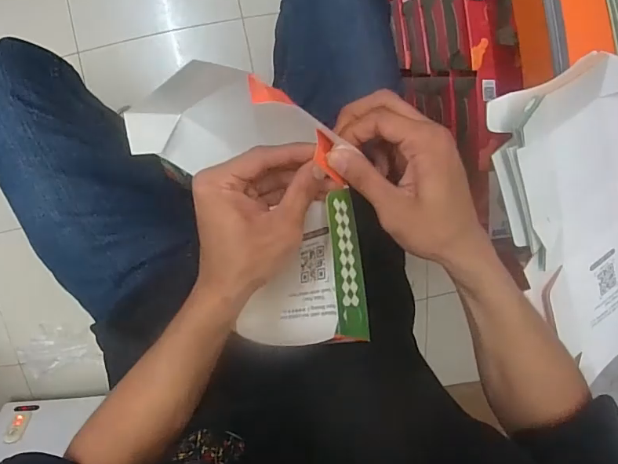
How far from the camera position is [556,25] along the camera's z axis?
37.9cm

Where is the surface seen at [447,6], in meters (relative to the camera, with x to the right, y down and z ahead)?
(0.189, -0.277, 0.543)

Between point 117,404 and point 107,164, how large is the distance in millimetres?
233

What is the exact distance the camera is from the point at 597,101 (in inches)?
15.26

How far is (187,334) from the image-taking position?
13.00 inches

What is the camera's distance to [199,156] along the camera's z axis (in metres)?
0.404

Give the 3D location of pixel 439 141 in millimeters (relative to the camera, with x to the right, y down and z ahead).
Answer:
(86, -57, 299)

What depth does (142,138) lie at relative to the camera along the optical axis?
0.369 m

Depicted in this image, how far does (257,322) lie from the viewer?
1.261 ft

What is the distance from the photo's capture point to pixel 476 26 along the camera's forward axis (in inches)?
19.99

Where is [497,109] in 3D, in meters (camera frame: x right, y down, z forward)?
(0.166, -0.102, 0.383)

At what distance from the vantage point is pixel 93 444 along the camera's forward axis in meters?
0.320

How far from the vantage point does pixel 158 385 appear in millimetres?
327

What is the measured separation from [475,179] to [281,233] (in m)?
0.352

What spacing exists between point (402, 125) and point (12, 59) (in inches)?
15.95
